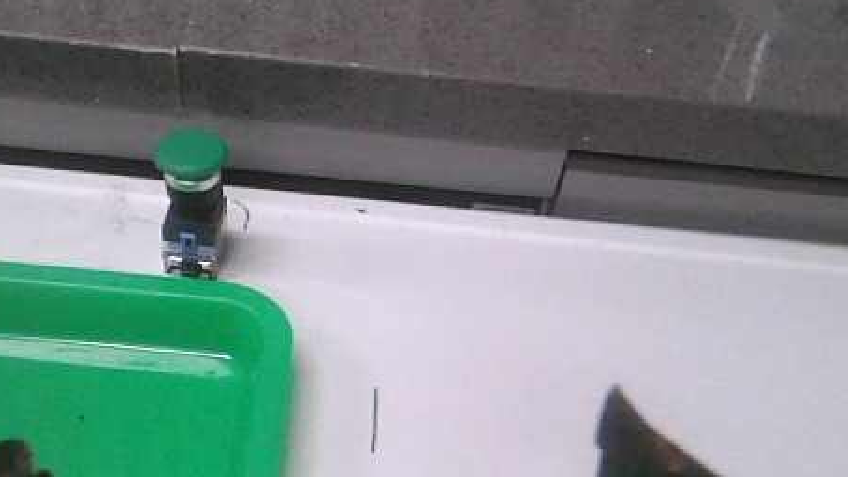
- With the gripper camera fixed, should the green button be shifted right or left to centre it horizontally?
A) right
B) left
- A)
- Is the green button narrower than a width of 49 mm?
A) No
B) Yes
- B)
